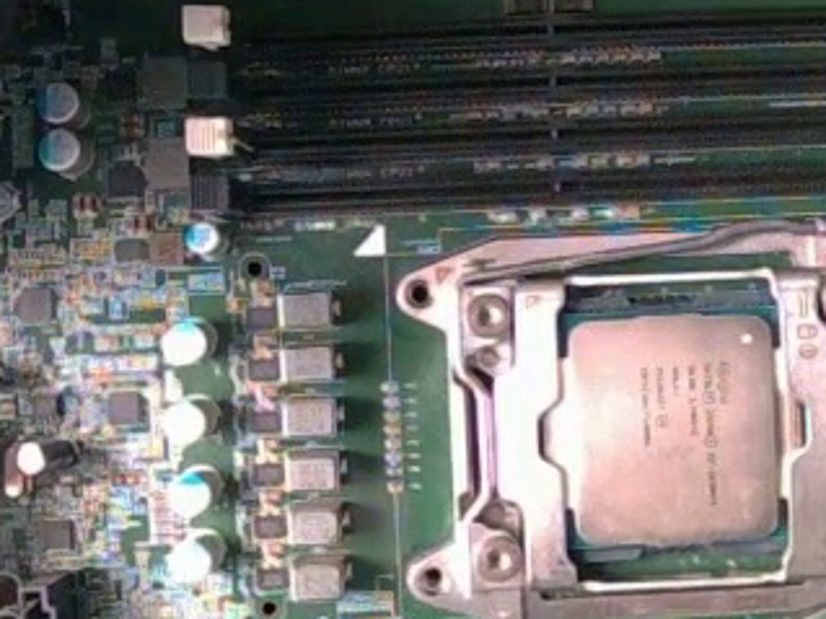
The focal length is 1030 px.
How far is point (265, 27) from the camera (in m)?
0.20
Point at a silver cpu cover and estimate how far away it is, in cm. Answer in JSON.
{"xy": [506, 428], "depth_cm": 19.5}
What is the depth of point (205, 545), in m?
0.19
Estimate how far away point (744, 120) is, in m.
0.20
